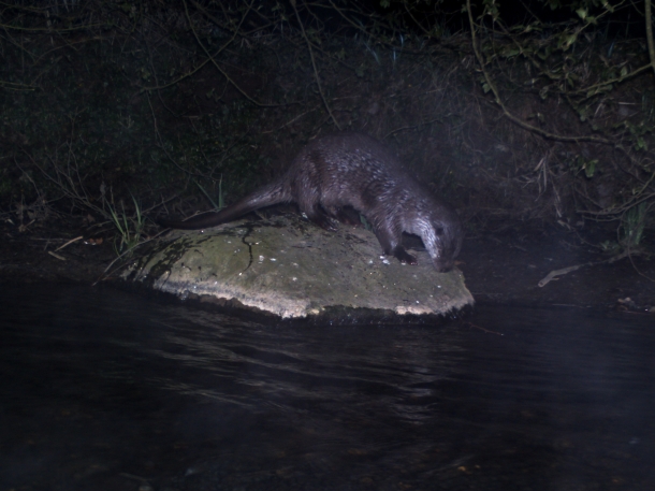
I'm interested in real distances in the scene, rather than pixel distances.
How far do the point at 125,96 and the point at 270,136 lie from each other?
4.43 feet

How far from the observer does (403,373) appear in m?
2.77

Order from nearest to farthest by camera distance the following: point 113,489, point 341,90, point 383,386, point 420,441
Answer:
point 113,489 < point 420,441 < point 383,386 < point 341,90

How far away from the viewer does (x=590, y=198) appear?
17.0 ft

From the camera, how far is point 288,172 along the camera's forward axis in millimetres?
4711

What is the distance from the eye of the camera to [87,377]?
2408 mm

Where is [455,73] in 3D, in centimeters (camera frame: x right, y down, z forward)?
(110, -147, 545)

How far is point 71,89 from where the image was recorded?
18.5 feet

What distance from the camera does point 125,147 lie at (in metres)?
5.65

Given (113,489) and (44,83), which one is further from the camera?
(44,83)

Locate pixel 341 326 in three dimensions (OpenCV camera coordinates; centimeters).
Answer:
(8, 45, 354)

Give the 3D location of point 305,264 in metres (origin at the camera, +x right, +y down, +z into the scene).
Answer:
(-0.13, 0.12, 3.85)

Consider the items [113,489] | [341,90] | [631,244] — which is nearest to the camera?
[113,489]

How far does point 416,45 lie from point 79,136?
3.03 m

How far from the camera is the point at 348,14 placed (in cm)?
614

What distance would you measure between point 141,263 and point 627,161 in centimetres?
385

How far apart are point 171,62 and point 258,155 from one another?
1.20 metres

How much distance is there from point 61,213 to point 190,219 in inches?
56.3

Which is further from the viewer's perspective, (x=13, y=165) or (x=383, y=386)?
(x=13, y=165)

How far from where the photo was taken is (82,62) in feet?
18.8

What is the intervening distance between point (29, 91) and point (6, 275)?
2.13 meters

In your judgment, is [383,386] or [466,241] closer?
[383,386]

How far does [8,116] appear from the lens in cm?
539
